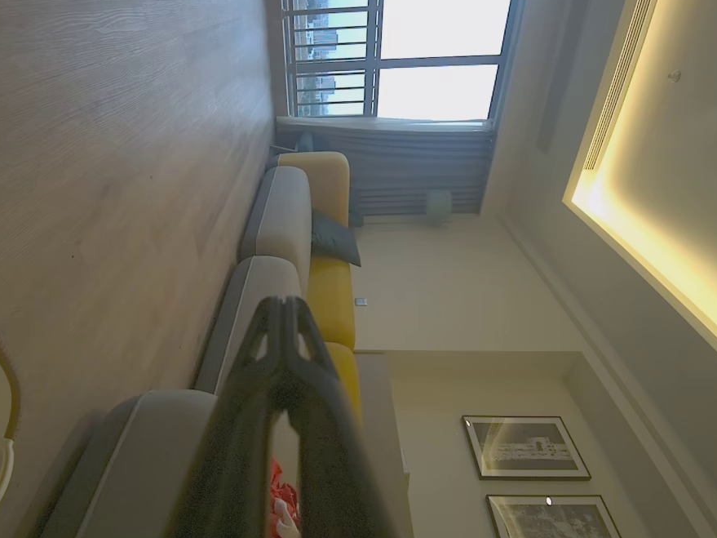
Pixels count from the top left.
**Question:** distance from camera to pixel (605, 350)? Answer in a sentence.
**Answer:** Pixel (605, 350) lies at roughly 330.8 centimetres from the camera.

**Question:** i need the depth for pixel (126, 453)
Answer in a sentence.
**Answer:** The camera sees pixel (126, 453) at a depth of 65.1 centimetres.

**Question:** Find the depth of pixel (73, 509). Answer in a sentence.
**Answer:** The camera sees pixel (73, 509) at a depth of 57.2 centimetres.

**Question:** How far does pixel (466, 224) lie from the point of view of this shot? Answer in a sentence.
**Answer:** Pixel (466, 224) appears at a camera distance of 468.2 centimetres.

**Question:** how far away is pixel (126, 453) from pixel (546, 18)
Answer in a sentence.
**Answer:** The Euclidean distance from pixel (546, 18) to pixel (126, 453) measures 467.4 centimetres.

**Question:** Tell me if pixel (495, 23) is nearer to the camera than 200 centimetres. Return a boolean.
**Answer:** False

